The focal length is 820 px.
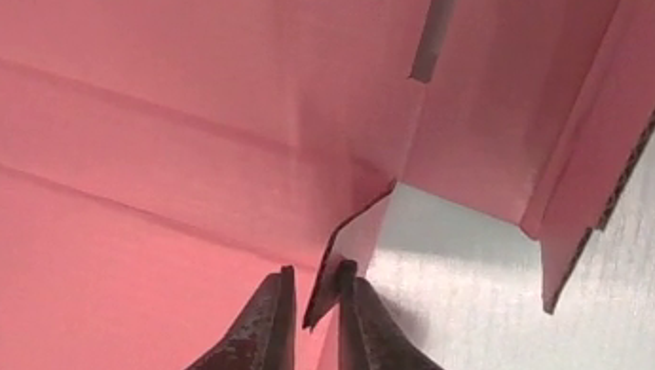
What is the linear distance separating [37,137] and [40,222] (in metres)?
0.02

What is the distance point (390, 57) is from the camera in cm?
13.0

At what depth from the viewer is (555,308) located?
0.533 ft

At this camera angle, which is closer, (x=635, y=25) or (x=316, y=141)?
(x=635, y=25)

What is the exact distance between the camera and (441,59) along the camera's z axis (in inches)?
5.03

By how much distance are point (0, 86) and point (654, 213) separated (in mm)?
123

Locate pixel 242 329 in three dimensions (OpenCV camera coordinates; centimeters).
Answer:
(-1.2, 2.0, 11.3)

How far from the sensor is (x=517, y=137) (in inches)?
5.20

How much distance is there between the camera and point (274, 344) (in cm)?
10.7

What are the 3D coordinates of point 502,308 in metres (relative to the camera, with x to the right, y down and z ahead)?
(0.035, 0.025, 0.165)

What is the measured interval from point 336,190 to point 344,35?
0.03m

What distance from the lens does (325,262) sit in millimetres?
144

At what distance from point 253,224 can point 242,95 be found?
1.02 inches

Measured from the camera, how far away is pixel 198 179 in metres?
0.15

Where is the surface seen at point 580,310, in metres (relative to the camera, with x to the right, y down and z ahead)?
(0.050, 0.025, 0.162)

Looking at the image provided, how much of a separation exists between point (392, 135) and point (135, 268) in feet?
0.20

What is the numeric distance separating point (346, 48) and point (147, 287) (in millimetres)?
67

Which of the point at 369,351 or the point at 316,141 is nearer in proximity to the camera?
the point at 369,351

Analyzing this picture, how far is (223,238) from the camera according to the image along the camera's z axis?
0.16 m

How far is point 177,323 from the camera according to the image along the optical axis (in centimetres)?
16.7
